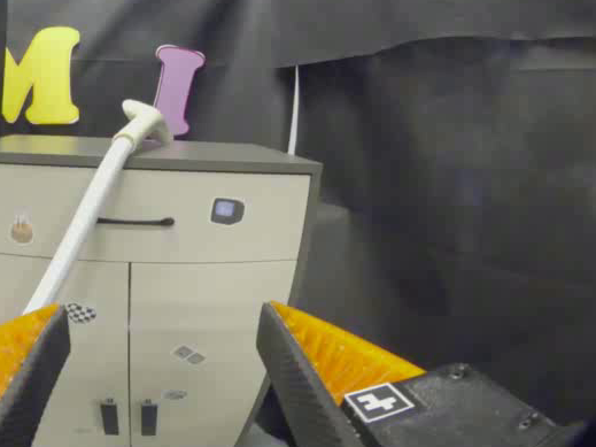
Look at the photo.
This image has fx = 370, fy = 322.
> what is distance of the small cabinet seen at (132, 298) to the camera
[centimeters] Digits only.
50.6
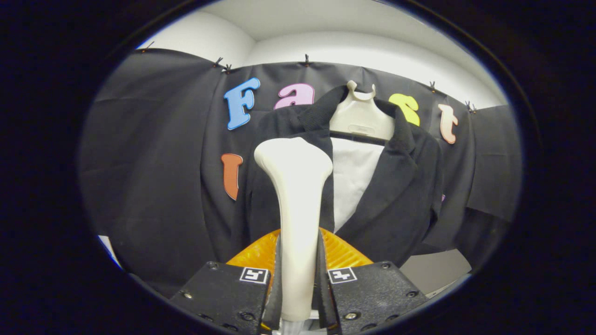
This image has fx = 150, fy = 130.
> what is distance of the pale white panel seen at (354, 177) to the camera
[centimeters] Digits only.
22.0
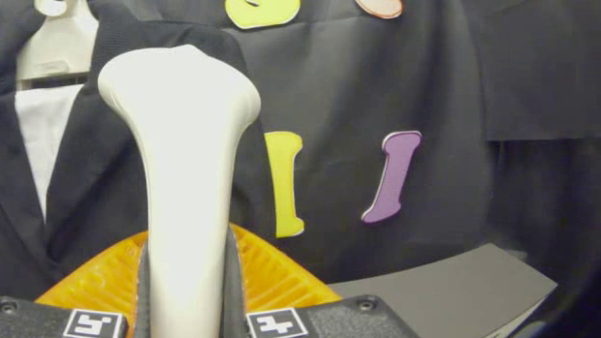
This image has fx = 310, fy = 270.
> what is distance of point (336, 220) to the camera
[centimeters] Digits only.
84.9
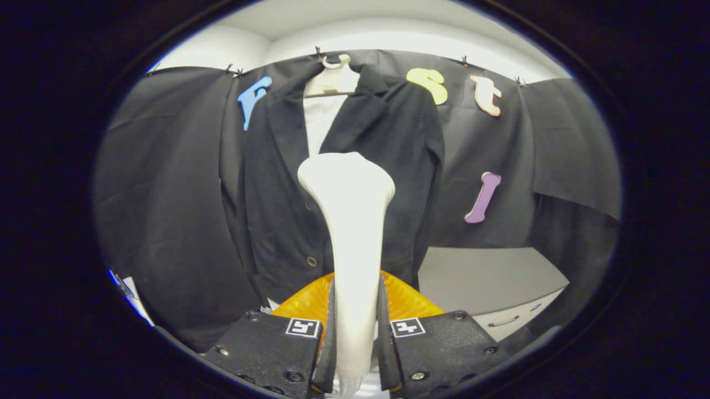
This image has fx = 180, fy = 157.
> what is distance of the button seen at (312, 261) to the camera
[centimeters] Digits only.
30.9
